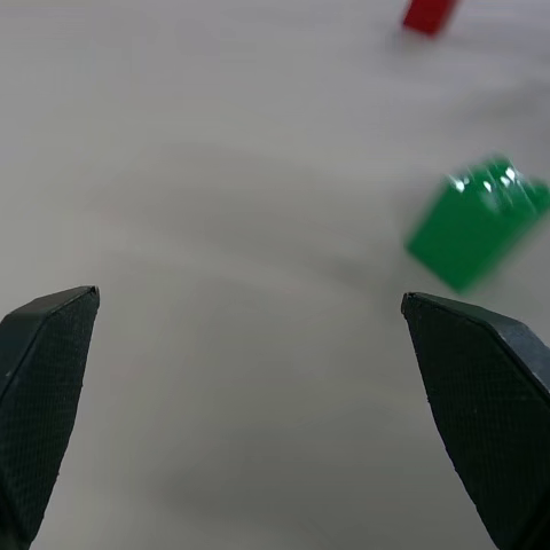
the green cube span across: 4 centimetres
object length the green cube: 5 centimetres
